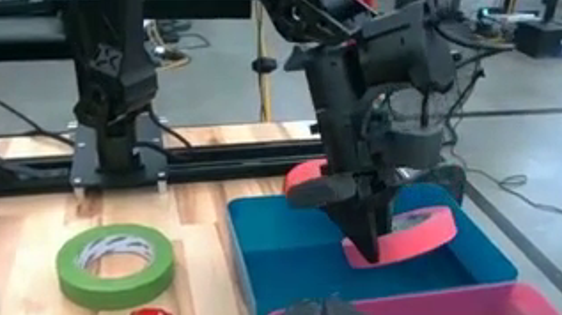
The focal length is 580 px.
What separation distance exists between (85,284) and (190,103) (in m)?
2.723

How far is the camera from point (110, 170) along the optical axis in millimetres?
753

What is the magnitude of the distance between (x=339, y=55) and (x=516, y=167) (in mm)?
2414

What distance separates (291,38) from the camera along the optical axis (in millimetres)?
542

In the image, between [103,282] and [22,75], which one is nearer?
[103,282]

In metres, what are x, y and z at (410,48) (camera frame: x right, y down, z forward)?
(0.109, -0.091, 0.502)

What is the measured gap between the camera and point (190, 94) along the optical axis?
10.932ft

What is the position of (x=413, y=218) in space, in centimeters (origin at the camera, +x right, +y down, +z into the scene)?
(13.7, 6.4, 59.6)

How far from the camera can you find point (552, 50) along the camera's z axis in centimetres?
423.4

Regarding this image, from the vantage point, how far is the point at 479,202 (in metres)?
2.400

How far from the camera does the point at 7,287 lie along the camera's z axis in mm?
573

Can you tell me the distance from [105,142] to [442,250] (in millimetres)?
435

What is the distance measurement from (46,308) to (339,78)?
0.359 metres

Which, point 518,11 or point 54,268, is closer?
point 54,268

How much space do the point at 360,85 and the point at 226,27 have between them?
418.0cm

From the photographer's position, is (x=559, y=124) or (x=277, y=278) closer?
(x=277, y=278)

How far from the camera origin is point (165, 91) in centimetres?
337.4

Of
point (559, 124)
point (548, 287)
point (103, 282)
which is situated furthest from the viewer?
point (559, 124)

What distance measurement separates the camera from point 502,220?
229.3cm

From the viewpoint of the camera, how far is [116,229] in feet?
2.096

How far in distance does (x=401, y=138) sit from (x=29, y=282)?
0.402 meters

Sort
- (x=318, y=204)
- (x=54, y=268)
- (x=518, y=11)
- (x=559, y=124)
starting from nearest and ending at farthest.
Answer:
1. (x=318, y=204)
2. (x=54, y=268)
3. (x=559, y=124)
4. (x=518, y=11)

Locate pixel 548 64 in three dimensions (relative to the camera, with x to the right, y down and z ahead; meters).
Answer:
(1.832, -0.627, 4.068)
